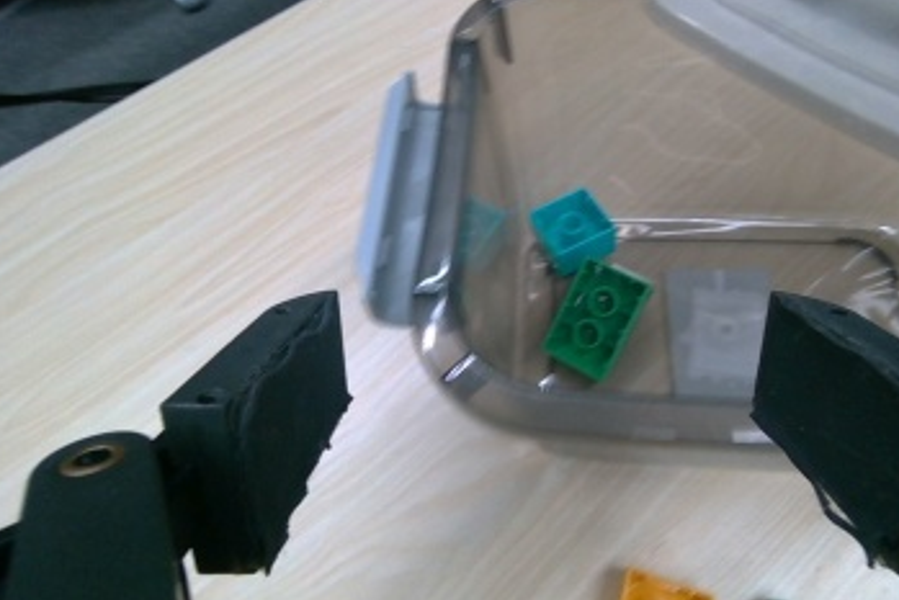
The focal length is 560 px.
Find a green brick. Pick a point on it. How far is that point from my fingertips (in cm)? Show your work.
Where the fingertips would meet: pixel (552, 333), depth ~ 11.4 cm
Green brick: pixel (609, 294), depth ~ 25.4 cm
Forward = object depth - fingertip depth = 25.4 - 11.4 = 14.0 cm
Right of the fingertips ~ 3.8 cm
Down from the fingertips ~ -0.8 cm
Straight-line distance = sqrt(forward**2 + right**2 + down**2) = sqrt(14.0**2 + 3.8**2 + (-0.8)**2) = 14.5 cm
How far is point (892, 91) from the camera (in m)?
0.320
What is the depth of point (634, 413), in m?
0.127
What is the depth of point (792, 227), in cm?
29.0
